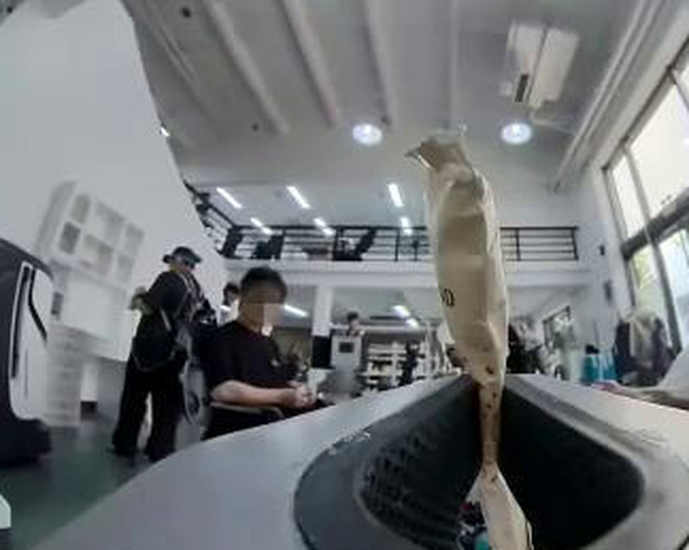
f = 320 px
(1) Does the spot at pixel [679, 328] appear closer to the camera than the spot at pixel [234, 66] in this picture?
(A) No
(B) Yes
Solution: (B) Yes
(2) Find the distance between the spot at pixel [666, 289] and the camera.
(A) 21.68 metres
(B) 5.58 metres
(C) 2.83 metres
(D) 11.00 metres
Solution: (C) 2.83 metres
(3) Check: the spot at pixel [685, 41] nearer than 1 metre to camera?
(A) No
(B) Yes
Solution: (A) No
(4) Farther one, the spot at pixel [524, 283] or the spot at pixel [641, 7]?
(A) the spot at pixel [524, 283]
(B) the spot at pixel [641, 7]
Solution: (A) the spot at pixel [524, 283]
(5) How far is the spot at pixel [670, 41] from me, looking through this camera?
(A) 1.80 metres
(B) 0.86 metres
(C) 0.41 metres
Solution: (A) 1.80 metres
